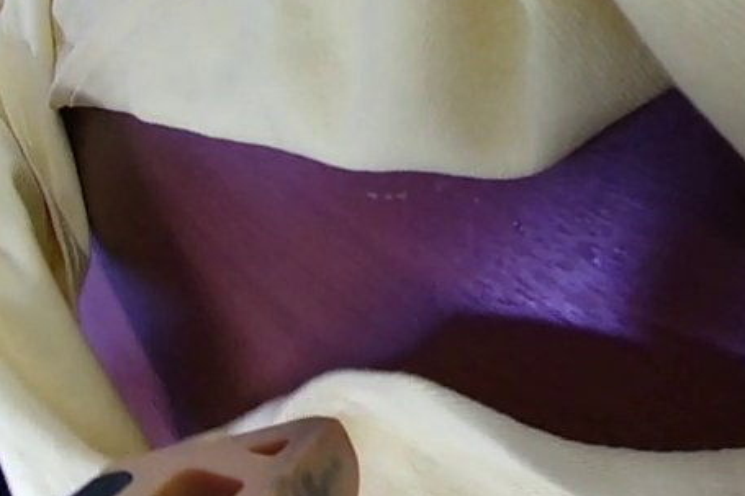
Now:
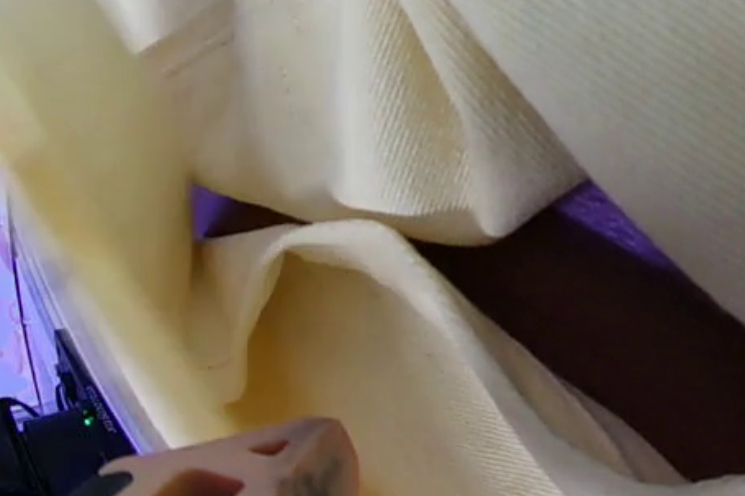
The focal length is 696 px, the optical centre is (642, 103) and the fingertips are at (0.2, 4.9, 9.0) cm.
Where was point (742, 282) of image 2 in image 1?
out of view
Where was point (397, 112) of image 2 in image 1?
[440, 28]
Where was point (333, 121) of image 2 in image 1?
[356, 48]
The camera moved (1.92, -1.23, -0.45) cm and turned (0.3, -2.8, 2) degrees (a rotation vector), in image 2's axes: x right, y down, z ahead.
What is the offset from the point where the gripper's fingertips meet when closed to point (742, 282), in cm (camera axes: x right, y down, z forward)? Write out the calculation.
In image 1: out of view, so can't triangulate
Depth ≈ 8.9 cm
Right of the camera = (x - centre x) * depth / focal length = (742 - 642) * 8.9 / 696 = 1.3 cm
Down from the camera = (y - centre y) * depth / focal length = (282 - 103) * 8.9 / 696 = 2.3 cm
Offset = (right, down, depth) - fingertips = (1.3, 2.3, 8.9) - (0.2, 4.9, 9.0) = (1.1, -2.6, -0.1) cm
If I closed now, would that point be between the fingertips? no
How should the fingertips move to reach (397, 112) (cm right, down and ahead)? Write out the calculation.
In image 1: (440, 28)
Lens distortion: too large to triangulate
Depth ≈ 12.0 cm
Right of the camera ≈ -4.4 cm
Down from the camera ≈ 0.2 cm
Offset = (right, down, depth) - fingertips = (-4.4, 0.2, 12.0) - (0.2, 4.9, 9.0) = (-4.6, -4.7, 3.0) cm
If I closed now, would that point be between the fingertips? no
